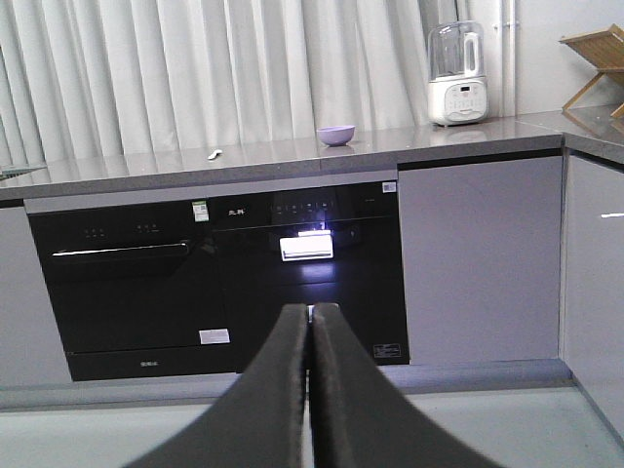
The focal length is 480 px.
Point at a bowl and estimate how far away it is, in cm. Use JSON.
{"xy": [338, 136], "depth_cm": 160.0}
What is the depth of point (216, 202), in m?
1.497
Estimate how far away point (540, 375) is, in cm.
158.6
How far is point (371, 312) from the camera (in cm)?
156.4
